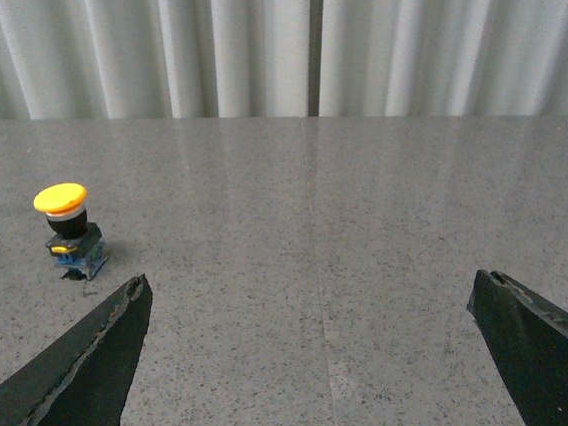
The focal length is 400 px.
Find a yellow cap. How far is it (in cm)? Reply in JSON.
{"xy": [61, 198], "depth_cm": 30.8}
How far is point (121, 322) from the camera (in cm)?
8.2
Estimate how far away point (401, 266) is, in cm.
35.0
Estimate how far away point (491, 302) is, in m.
0.09
